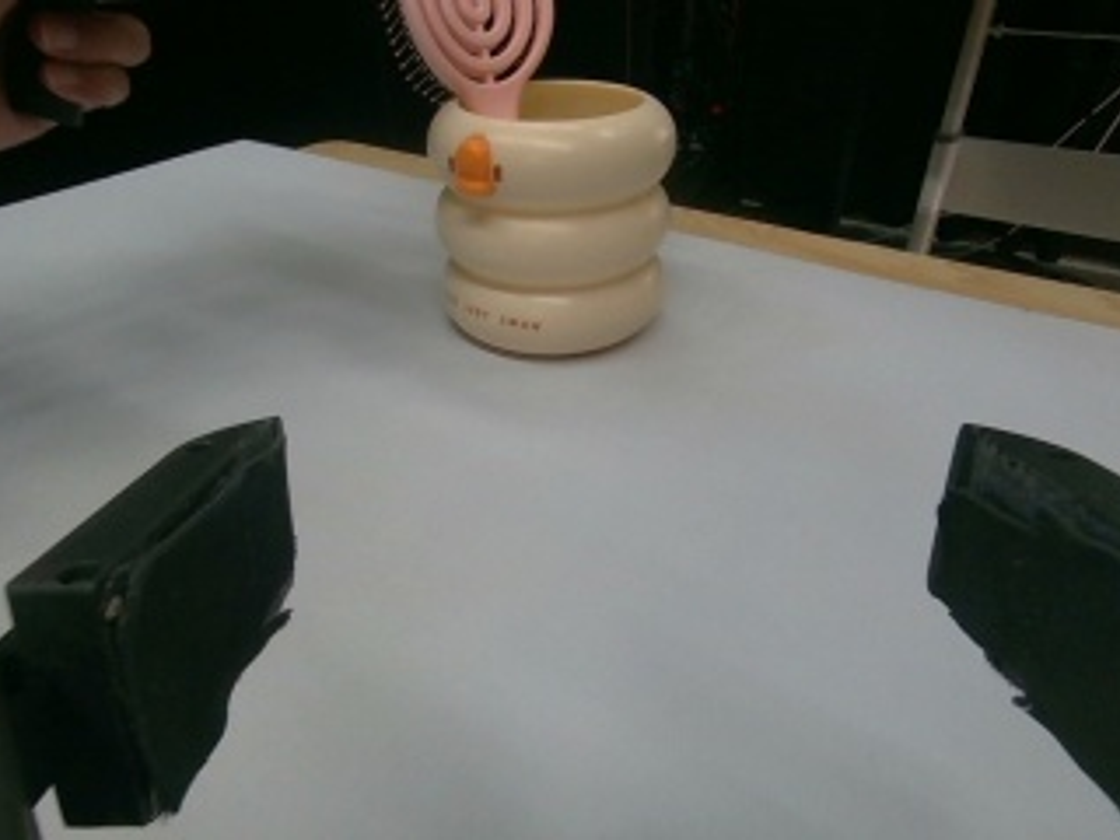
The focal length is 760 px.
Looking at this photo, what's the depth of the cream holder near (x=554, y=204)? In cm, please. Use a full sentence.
Looking through the camera, the cream holder near (x=554, y=204) is about 29.1 centimeters away.
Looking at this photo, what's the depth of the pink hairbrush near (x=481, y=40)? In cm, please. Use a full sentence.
Looking through the camera, the pink hairbrush near (x=481, y=40) is about 28.1 centimeters away.
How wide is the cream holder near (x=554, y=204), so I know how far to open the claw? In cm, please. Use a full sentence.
Edge to edge, the cream holder near (x=554, y=204) spans 9.5 centimeters.
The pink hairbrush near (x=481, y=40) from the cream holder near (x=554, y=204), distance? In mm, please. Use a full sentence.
Between the pink hairbrush near (x=481, y=40) and the cream holder near (x=554, y=204), the distance is 65 millimeters.
